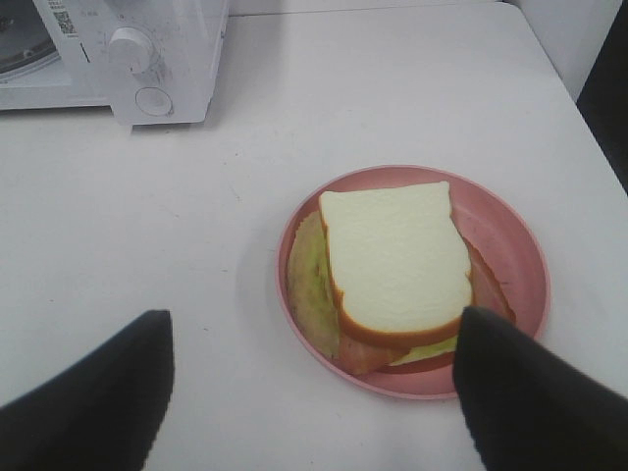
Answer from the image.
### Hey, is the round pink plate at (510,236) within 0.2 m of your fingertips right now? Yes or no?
No.

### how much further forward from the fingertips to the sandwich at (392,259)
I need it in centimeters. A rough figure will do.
22 cm.

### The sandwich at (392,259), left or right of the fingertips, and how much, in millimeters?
Right by 62 mm.

